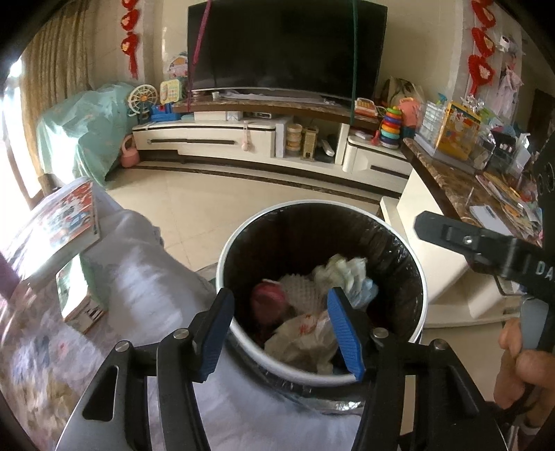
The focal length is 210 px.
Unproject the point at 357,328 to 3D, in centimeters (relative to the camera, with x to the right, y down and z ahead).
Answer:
(3.1, 3.7, 7.8)

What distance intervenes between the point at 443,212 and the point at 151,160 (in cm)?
176.4

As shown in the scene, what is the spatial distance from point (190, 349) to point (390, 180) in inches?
49.05

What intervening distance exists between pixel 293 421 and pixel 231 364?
0.07m

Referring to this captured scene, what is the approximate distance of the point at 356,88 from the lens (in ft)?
2.85

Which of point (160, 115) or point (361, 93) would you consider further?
point (160, 115)

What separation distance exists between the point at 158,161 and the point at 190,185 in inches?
20.07

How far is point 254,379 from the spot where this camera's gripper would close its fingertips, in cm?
7.6

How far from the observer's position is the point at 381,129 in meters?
0.94

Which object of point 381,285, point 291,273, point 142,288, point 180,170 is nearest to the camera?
point 142,288

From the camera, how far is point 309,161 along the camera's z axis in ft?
3.81

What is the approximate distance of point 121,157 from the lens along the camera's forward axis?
47.41 inches

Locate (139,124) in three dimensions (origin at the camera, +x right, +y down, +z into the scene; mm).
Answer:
(-1067, -857, 1188)

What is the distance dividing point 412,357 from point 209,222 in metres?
0.96

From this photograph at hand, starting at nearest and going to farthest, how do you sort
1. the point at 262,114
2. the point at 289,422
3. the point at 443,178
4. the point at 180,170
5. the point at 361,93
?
the point at 289,422 < the point at 443,178 < the point at 361,93 < the point at 262,114 < the point at 180,170

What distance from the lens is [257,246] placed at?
0.761 feet

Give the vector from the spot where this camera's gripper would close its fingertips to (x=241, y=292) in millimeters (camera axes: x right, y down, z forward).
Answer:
(-39, 19, 76)

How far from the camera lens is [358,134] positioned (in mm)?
1029

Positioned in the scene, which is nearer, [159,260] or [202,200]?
[159,260]

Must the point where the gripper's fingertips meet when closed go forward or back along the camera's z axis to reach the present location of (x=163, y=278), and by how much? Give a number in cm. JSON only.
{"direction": "forward", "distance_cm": 5.5}

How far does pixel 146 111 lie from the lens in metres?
1.16

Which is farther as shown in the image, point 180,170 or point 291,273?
point 180,170

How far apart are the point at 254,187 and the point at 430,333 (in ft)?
3.54

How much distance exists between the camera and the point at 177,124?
43.71 inches

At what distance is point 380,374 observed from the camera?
52 mm

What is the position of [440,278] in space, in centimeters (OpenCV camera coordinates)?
(50.3, 12.6, 53.0)

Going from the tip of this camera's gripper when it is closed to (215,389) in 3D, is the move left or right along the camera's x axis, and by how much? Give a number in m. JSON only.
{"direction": "left", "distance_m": 0.047}
